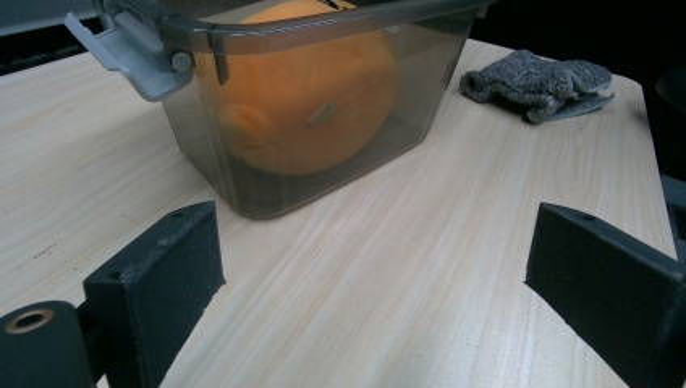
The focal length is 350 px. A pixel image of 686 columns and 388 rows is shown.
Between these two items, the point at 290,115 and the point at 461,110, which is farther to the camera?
the point at 461,110

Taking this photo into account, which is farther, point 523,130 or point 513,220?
point 523,130

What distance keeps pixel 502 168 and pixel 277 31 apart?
0.234 metres

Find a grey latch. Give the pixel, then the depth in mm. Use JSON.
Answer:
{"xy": [122, 49], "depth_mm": 178}

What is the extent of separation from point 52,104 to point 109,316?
0.367m

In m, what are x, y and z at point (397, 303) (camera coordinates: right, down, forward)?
(0.031, 0.062, 0.200)

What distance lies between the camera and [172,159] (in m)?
0.279

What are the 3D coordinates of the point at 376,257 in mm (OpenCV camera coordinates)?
(21, 40, 223)

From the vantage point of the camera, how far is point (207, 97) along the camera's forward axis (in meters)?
0.168

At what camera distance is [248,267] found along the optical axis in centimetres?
21.0

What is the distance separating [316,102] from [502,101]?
0.287 m

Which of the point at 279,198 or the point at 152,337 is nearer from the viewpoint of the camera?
the point at 152,337

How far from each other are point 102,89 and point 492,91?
0.406 meters

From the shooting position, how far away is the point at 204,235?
0.283 ft

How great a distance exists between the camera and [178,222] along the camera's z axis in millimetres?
82

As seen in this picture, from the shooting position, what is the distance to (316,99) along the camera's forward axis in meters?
0.192

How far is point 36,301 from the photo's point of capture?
184 mm

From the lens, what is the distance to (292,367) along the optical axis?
0.170 m
